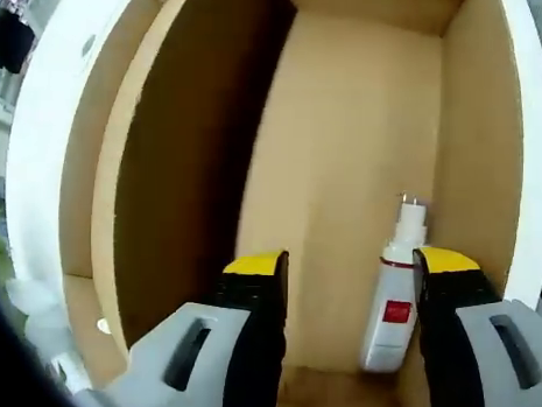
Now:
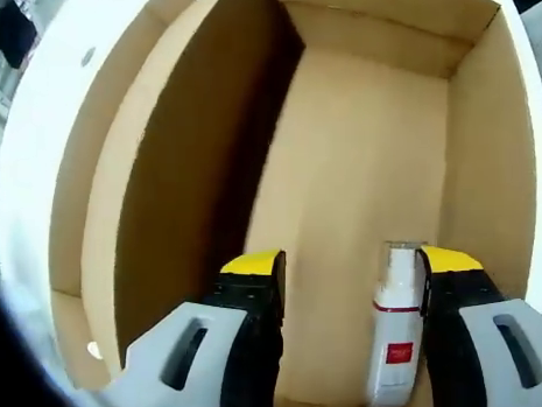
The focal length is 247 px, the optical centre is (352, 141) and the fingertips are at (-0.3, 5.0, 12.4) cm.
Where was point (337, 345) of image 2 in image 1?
[335, 307]
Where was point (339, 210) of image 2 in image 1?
[337, 169]
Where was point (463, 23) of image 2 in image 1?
out of view
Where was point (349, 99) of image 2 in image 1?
[342, 60]
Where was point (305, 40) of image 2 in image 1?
[297, 4]
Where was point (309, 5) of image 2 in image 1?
out of view
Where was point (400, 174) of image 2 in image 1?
[395, 130]
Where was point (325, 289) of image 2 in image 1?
[325, 252]
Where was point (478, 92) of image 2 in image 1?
[468, 46]
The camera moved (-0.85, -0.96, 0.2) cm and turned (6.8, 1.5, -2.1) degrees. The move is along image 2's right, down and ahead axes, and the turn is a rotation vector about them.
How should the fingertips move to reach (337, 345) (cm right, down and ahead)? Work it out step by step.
In image 1: (335, 307)
Lens distortion: noticeable, but triangulation still works here
Corrected for the turn = (335, 307) rotated by (-6.8, -1.5, 2.1) degrees = (319, 353)
Disparity in x = 319 - 337 = -18 px
Pixels from centre = 319 - 352 = -33 px
Depth = (focal length * move right - pixels from centre * move ahead) / disparity = (247 * (-0.85) - (-33) * 0.2) / (-18) = (-209.95 - (-6.6)) / (-18) = -203.35 / (-18) = 11.3 cm
Right of the camera: about -1.0 cm
Down from the camera: about 12.5 cm
Offset = (right, down, depth) - fingertips = (-1.0, 12.5, 11.3) - (-0.3, 5.0, 12.4) = (-0.7, 7.5, -1.1) cm
Between the fingers? no
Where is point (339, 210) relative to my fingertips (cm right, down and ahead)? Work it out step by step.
In image 1: (337, 169)
Lens distortion: too large to triangulate
Estimated depth: about 15.3 cm
Right of the camera = (x - centre x) * depth / focal length = (339 - 352) * 15.3 / 247 = -0.8 cm
Down from the camera = (y - centre y) * depth / focal length = (210 - 141) * 15.3 / 247 = 4.3 cm
Offset = (right, down, depth) - fingertips = (-0.8, 4.3, 15.3) - (-0.3, 5.0, 12.4) = (-0.5, -0.7, 2.9) cm
Between the fingers? no
